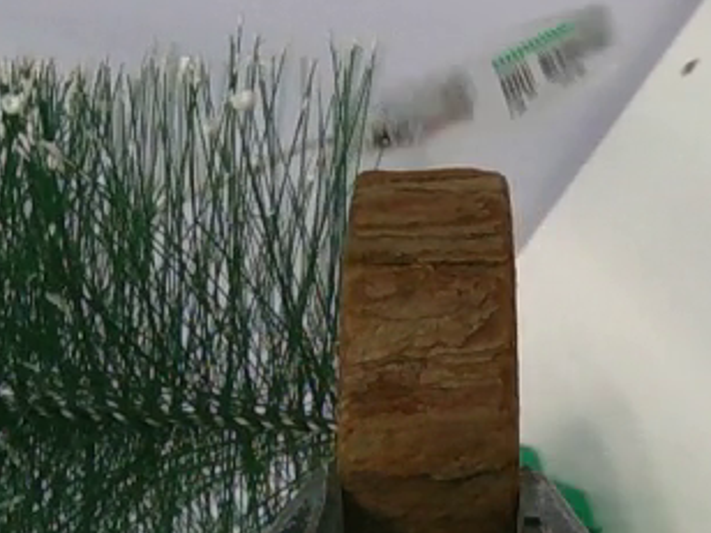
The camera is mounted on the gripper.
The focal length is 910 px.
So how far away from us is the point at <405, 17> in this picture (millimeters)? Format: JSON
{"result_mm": 533}
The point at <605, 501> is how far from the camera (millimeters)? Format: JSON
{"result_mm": 488}
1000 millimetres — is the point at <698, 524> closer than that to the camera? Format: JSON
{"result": true}
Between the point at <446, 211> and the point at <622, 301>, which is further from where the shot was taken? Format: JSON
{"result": "point at <622, 301>"}
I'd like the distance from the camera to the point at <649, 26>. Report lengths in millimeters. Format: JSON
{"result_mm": 572}
